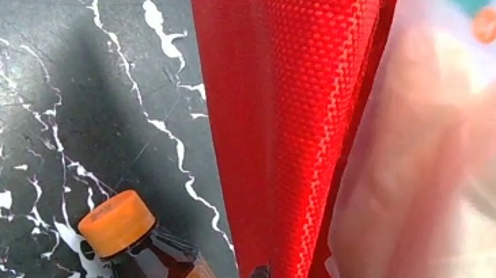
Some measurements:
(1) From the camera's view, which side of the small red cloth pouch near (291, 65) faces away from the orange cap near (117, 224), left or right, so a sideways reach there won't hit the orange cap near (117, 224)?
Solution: right
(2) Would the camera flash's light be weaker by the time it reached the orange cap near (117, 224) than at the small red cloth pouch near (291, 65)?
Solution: yes
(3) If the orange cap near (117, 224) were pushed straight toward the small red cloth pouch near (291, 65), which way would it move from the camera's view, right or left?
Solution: right
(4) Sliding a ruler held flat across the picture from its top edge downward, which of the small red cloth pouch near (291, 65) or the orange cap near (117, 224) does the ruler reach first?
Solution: the small red cloth pouch
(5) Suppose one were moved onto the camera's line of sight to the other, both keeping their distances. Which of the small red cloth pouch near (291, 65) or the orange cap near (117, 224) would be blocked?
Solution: the orange cap
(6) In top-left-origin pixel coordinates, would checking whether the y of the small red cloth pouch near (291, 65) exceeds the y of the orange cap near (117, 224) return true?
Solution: no
